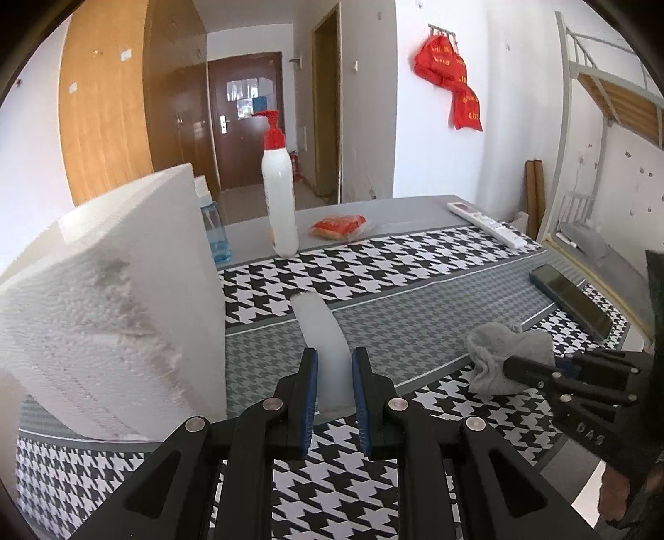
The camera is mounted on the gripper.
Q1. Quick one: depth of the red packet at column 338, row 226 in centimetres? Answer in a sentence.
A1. The red packet at column 338, row 226 is at a depth of 35.9cm.

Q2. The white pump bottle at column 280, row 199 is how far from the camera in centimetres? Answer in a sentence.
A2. In this image, the depth of the white pump bottle at column 280, row 199 is roughly 28.5cm.

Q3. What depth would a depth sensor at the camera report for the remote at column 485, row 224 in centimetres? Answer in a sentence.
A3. The camera is separated from the remote at column 485, row 224 by 39.1cm.

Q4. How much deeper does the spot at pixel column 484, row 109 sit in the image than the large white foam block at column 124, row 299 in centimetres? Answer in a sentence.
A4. The additional distance from the camera to the spot at pixel column 484, row 109, beyond the large white foam block at column 124, row 299, is 102.1cm.

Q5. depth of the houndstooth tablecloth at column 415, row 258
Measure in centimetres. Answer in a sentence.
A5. The estimated depth of the houndstooth tablecloth at column 415, row 258 from the camera is 32.7cm.

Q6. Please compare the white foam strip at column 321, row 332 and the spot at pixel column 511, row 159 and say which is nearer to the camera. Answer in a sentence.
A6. Out of the white foam strip at column 321, row 332 and the spot at pixel column 511, row 159, closest to the camera is the white foam strip at column 321, row 332.

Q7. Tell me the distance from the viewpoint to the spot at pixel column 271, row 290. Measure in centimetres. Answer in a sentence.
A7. The range from the camera to the spot at pixel column 271, row 290 is 27.9cm.

